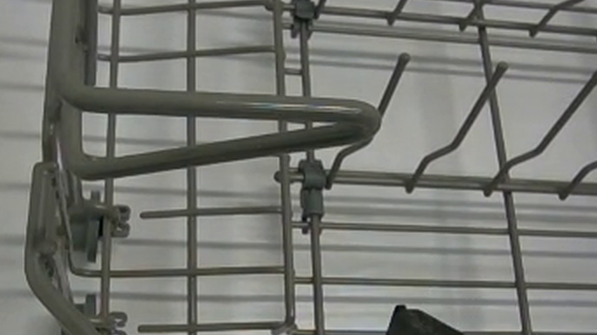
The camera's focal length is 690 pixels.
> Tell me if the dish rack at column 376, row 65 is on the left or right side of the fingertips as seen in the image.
right
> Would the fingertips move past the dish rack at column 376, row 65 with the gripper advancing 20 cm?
no
